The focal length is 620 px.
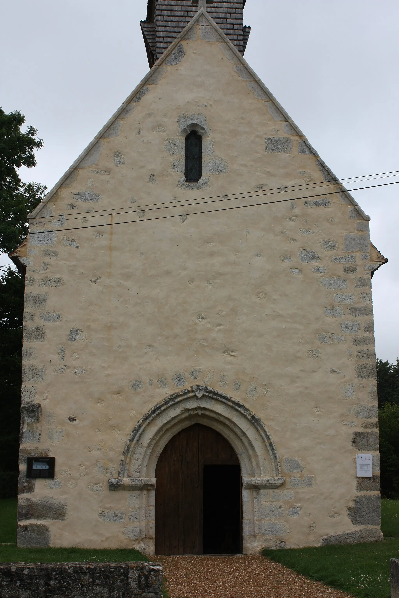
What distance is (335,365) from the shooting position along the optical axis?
8.82 meters

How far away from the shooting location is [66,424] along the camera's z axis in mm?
8453

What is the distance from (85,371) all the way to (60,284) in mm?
1313

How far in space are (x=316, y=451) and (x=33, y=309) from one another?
14.6 feet

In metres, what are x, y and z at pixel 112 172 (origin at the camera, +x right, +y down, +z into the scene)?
(-1.30, -1.89, 9.22)

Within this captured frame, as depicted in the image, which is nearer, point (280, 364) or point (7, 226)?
point (280, 364)

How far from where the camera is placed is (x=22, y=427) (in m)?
8.38

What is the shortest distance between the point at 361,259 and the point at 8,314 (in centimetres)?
1249

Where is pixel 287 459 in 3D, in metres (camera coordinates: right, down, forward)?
(1.21, 2.21, 8.51)

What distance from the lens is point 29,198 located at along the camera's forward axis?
18.7 m

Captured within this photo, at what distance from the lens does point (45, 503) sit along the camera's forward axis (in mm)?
8273

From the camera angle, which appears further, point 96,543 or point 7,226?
point 7,226

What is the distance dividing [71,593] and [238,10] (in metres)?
12.6

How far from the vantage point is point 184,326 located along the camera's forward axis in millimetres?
8852

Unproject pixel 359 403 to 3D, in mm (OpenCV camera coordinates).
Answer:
(2274, 1476, 8734)

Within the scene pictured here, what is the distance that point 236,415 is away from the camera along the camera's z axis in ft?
28.2

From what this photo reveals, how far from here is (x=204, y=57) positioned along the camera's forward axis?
31.9 ft

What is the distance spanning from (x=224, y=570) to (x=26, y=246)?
5.15 m

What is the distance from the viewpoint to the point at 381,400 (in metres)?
35.8

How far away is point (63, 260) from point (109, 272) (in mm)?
687
